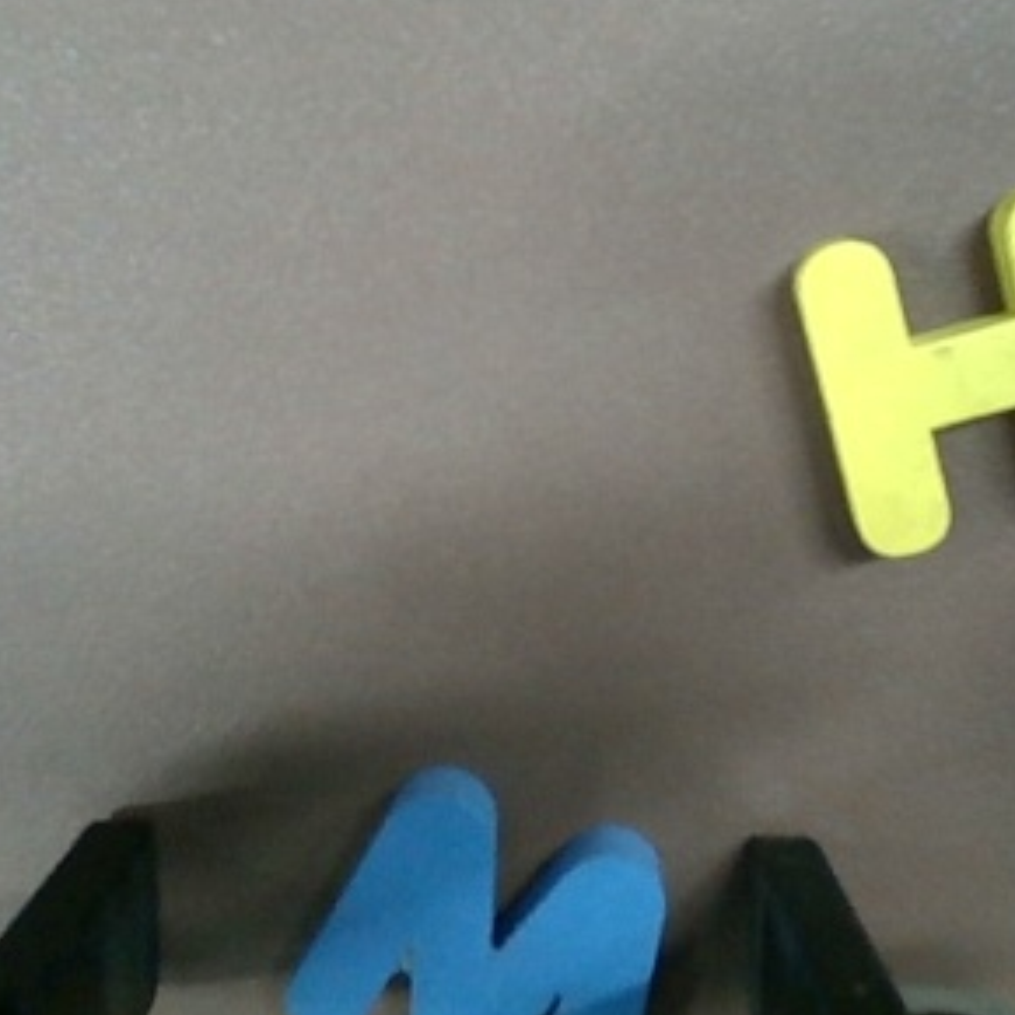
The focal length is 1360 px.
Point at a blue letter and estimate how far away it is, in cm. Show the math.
Location: (568, 957)
Endpoints: (347, 888), (644, 993)
Size in the image = sqrt((644 - 347)^2 + (993 - 888)^2) = 315 px
True size ≈ 3.3 cm
Depth = focal length * true size / size in the image = 1360 * 3.3 / 315 = 14.2 cm
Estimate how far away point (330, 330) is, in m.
0.14
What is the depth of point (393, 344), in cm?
14.0
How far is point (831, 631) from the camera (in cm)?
14.3
